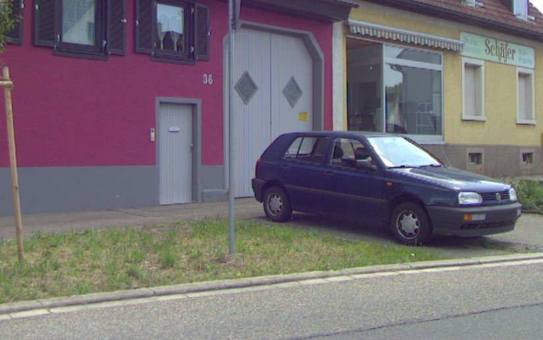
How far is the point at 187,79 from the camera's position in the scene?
12.9 m

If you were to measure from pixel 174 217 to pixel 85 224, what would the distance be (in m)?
1.52

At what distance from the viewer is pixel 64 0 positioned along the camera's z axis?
1100 centimetres

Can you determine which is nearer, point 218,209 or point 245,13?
point 218,209

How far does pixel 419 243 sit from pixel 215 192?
607 cm

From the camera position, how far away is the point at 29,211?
9946 millimetres

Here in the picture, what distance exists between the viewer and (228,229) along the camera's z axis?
28.9ft

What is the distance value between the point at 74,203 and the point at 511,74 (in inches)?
662

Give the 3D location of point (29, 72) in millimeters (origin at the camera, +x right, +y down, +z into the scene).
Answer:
(-4057, -1568, 10398)

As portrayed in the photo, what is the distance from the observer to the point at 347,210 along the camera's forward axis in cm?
948

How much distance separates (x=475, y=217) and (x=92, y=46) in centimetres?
687

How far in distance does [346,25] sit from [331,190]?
8.03 meters

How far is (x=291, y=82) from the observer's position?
15.6 metres

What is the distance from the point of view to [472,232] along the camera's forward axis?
31.3 ft

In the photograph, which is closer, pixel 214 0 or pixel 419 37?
pixel 214 0

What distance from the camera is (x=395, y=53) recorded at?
860 inches

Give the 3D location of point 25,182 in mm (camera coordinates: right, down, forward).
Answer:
(-4100, 226, 10454)

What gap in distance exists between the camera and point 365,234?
8.79 meters

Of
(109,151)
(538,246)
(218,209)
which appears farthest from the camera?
(109,151)

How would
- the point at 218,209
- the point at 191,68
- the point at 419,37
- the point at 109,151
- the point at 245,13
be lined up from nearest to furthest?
the point at 218,209 < the point at 109,151 < the point at 191,68 < the point at 245,13 < the point at 419,37

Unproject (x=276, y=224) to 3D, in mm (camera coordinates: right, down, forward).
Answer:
(47, 724, 9180)

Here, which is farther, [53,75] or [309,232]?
[53,75]

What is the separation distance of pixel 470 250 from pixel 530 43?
18111 mm
